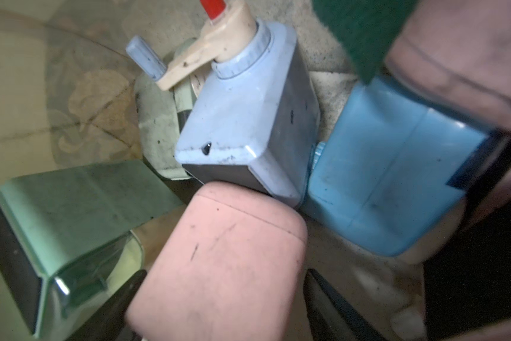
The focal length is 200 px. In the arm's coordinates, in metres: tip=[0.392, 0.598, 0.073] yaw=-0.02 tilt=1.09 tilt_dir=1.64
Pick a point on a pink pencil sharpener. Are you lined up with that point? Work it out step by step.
Pink pencil sharpener: at (218, 246)
Spot straight below the gripper: (229, 287)
Gap right in the image: about 0.003 m
Gap up in the image: about 0.008 m
Image right, in the arm's axes = (cos(yaw), sin(yaw)) = (cos(-0.02), sin(-0.02)) = (1.000, -0.020)
Image up, in the arm's axes = (-sin(yaw), cos(yaw)) = (0.020, 1.000)
Move = gap right * image right + gap up * image up = 0.003 * (1.000, -0.020) + 0.008 * (0.020, 1.000) = (0.003, 0.008) m
New position = tip + move = (0.392, 0.598) + (0.003, 0.008) = (0.395, 0.606) m
Distance to move = sqrt(0.003^2 + 0.008^2) = 0.009 m
Lined up (within 0.02 m)? 0.009 < 0.02, so yes
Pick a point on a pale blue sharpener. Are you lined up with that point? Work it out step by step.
Pale blue sharpener: at (243, 123)
Spot straight below the gripper: (229, 287)
Gap right in the image: about 0.014 m
Gap up in the image: about 0.049 m
Image right, in the arm's axes = (cos(yaw), sin(yaw)) = (cos(-0.02), sin(-0.02)) = (1.000, -0.020)
Image up, in the arm's axes = (-sin(yaw), cos(yaw)) = (0.020, 1.000)
Move = gap right * image right + gap up * image up = 0.014 * (1.000, -0.020) + 0.049 * (0.020, 1.000) = (0.015, 0.049) m
New position = tip + move = (0.392, 0.598) + (0.015, 0.049) = (0.407, 0.647) m
Distance to move = sqrt(0.015^2 + 0.049^2) = 0.051 m
Lined up (within 0.02 m)? 0.051 >= 0.02, so no
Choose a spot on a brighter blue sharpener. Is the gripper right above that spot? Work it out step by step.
Brighter blue sharpener: at (379, 191)
Spot straight below the gripper: (229, 287)
Gap right in the image: about 0.074 m
Gap up in the image: about 0.035 m
Image right, in the arm's axes = (cos(yaw), sin(yaw)) = (cos(-0.02), sin(-0.02)) = (1.000, -0.020)
Image up, in the arm's axes = (-sin(yaw), cos(yaw)) = (0.020, 1.000)
Move = gap right * image right + gap up * image up = 0.074 * (1.000, -0.020) + 0.035 * (0.020, 1.000) = (0.075, 0.034) m
New position = tip + move = (0.392, 0.598) + (0.075, 0.034) = (0.467, 0.632) m
Distance to move = sqrt(0.075^2 + 0.034^2) = 0.082 m
Lined up (within 0.02 m)? 0.082 >= 0.02, so no
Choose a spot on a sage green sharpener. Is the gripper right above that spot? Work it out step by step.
Sage green sharpener: at (71, 215)
Spot straight below the gripper: (229, 287)
Gap right in the image: about -0.062 m
Gap up in the image: about 0.022 m
Image right, in the arm's axes = (cos(yaw), sin(yaw)) = (cos(-0.02), sin(-0.02)) = (1.000, -0.020)
Image up, in the arm's axes = (-sin(yaw), cos(yaw)) = (0.020, 1.000)
Move = gap right * image right + gap up * image up = -0.062 * (1.000, -0.020) + 0.022 * (0.020, 1.000) = (-0.062, 0.023) m
New position = tip + move = (0.392, 0.598) + (-0.062, 0.023) = (0.330, 0.621) m
Distance to move = sqrt((-0.062)^2 + 0.023^2) = 0.066 m
Lined up (within 0.02 m)? 0.066 >= 0.02, so no
